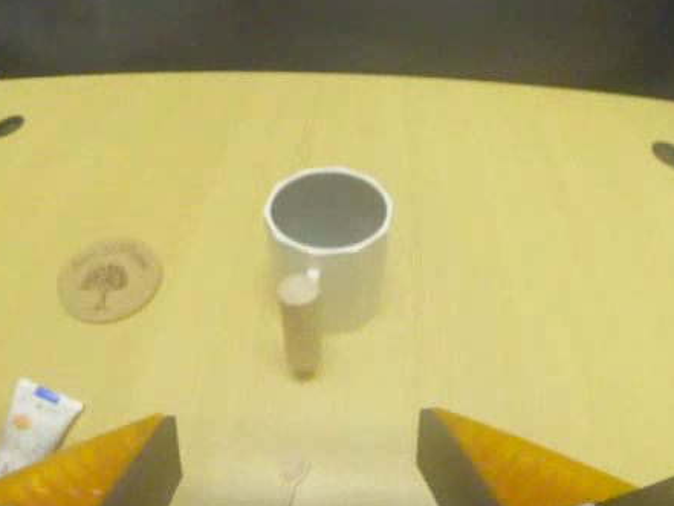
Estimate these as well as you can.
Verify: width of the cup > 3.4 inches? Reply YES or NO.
NO
